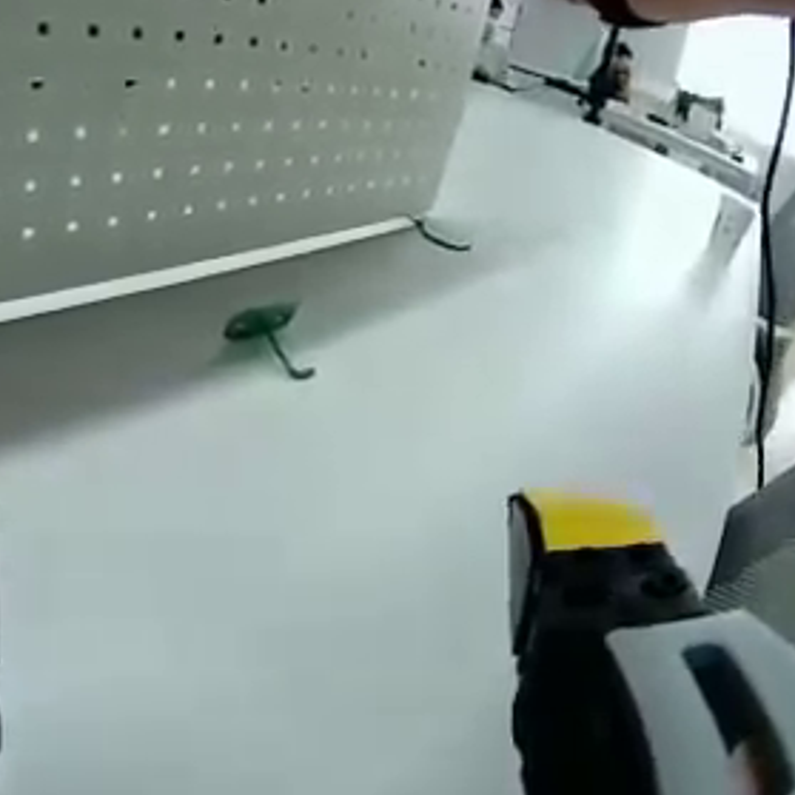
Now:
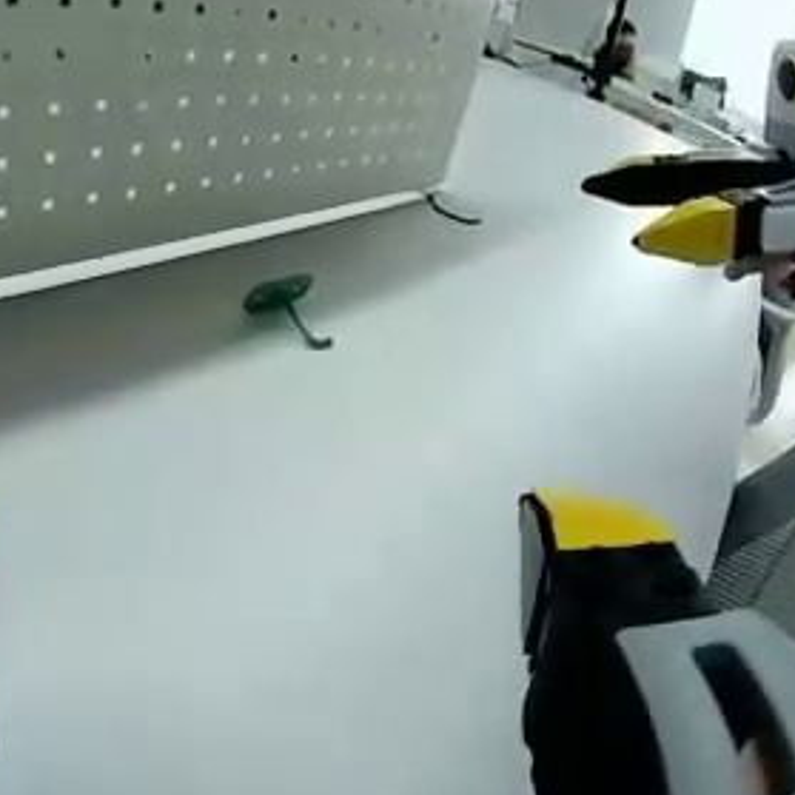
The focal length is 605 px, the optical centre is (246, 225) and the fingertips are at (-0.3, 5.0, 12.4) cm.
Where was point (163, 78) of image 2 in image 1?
[143, 105]
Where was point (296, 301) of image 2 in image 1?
[279, 329]
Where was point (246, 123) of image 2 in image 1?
[229, 151]
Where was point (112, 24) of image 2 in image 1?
[89, 51]
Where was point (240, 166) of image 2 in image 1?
[223, 194]
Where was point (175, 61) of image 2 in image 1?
[154, 88]
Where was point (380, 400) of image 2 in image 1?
[368, 424]
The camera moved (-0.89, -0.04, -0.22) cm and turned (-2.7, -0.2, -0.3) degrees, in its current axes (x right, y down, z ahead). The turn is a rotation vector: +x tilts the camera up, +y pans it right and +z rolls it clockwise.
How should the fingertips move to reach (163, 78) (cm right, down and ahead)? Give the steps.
Match in image 1: (143, 105)
Lens distortion: small
With the camera's turn undone = (143, 105) rotated by (2.7, 0.2, 0.3) degrees = (145, 75)
Shift in x = 145 - 163 = -18 px
Pixels from centre = 145 - 246 = -101 px
Depth = (focal length * move right - pixels from centre * move ahead) / shift = (605 * (-0.89) - (-101) * (-0.22)) / (-18) = (-538.45 - 22.22) / (-18) = -560.67 / (-18) = 31.1 cm
Right of the camera ~ -4.4 cm
Down from the camera ~ -7.8 cm
Offset = (right, down, depth) - fingertips = (-4.4, -7.8, 31.1) - (-0.3, 5.0, 12.4) = (-4.1, -12.8, 18.7) cm
Between the fingers? no
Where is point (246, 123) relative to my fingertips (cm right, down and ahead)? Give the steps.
Match in image 1: (229, 151)
Lens distortion: small
With the camera's turn undone = (229, 151) rotated by (2.7, 0.2, 0.3) degrees = (231, 122)
Shift in x = 231 - 246 = -15 px
Pixels from centre = 231 - 246 = -15 px
Depth = (focal length * move right - pixels from centre * move ahead) / shift = (605 * (-0.89) - (-15) * (-0.22)) / (-15) = (-538.45 - 3.3) / (-15) = -541.75 / (-15) = 36.1 cm
Right of the camera = (x - centre x) * depth / focal length = (246 - 246) * 36.1 / 605 = 0.0 cm
Down from the camera = (y - centre y) * depth / focal length = (123 - 225) * 36.1 / 605 = -6.1 cm
Offset = (right, down, depth) - fingertips = (0.0, -6.1, 36.1) - (-0.3, 5.0, 12.4) = (0.3, -11.1, 23.7) cm
Between the fingers? no
